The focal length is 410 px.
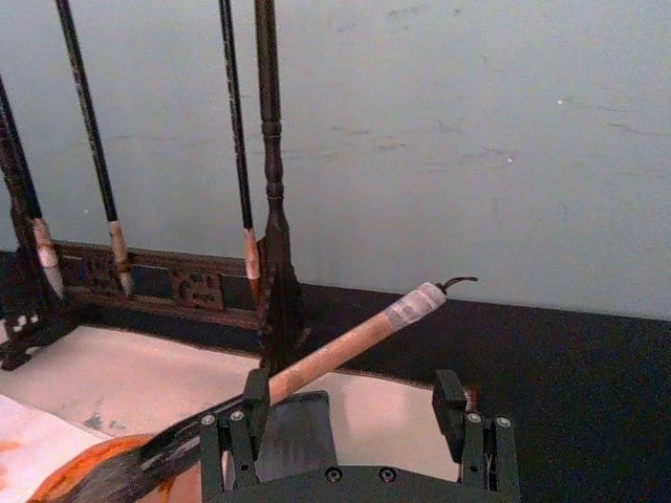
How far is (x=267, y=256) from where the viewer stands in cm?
29.7

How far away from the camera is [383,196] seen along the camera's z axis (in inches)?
17.63

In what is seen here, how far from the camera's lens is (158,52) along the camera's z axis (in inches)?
18.10

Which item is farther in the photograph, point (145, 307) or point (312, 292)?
point (312, 292)

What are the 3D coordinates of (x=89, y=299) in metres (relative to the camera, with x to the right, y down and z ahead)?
(-0.223, 0.043, 0.376)

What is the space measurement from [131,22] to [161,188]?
7.46 inches

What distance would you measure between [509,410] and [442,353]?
79mm

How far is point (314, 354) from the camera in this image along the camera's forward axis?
9.34 inches

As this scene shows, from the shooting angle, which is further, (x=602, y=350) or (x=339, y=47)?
(x=339, y=47)

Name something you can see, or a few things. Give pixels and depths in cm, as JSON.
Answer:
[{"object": "brush", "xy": [336, 351], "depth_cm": 23.1}]

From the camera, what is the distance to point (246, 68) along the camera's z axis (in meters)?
0.437

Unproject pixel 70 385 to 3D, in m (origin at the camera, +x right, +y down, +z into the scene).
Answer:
(-0.224, 0.114, 0.350)

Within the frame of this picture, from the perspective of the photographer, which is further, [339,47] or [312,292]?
[312,292]

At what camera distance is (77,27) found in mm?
478

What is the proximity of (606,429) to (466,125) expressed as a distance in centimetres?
27.7

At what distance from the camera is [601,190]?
38.3cm

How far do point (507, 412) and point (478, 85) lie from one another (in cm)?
28.3

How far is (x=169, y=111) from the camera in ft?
1.591
